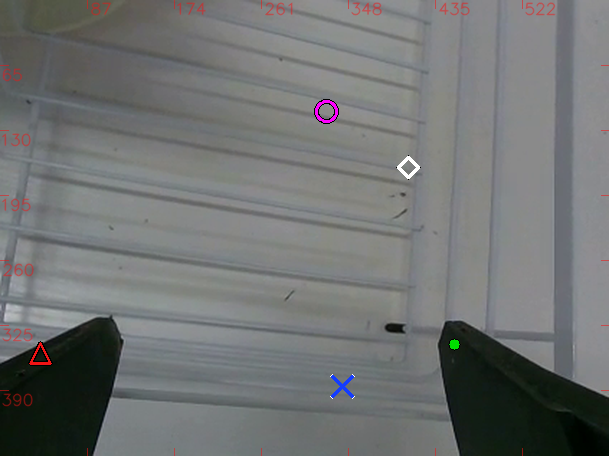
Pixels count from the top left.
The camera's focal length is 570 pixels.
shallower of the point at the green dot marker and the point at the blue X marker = point at the green dot marker
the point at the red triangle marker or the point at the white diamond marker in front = point at the red triangle marker
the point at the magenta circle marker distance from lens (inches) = 13
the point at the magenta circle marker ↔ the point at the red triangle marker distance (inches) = 9
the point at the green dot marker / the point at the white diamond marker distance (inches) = 8
